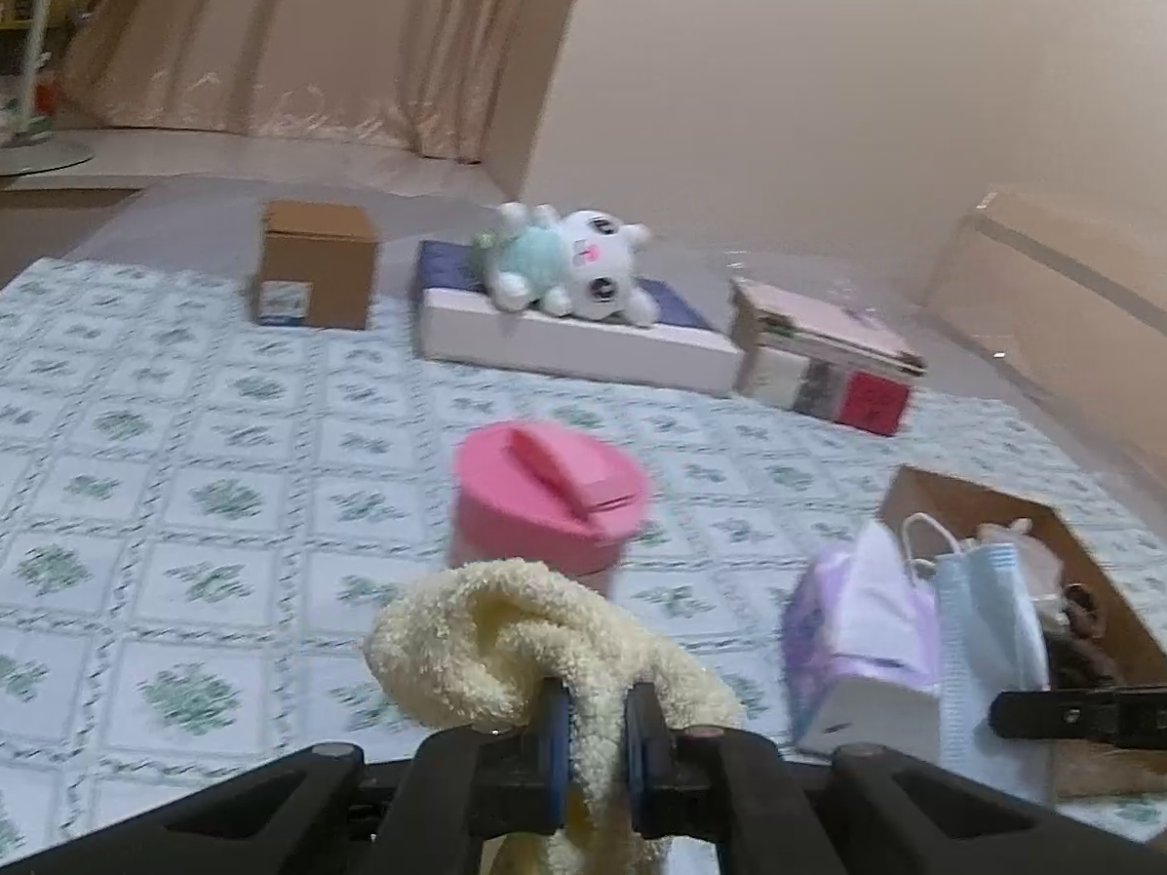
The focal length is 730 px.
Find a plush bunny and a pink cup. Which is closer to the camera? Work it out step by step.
Plush bunny: at (570, 265), depth ≈ 71.7 cm
Pink cup: at (549, 495), depth ≈ 31.2 cm
Depths: 31.2 < 71.7
Closer to the camera: pink cup
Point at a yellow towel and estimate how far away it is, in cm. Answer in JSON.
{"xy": [467, 644], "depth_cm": 15.9}
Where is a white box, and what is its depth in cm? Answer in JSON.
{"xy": [456, 323], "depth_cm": 69.7}
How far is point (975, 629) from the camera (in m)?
0.273
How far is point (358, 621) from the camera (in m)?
0.392
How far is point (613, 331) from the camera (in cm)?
75.0
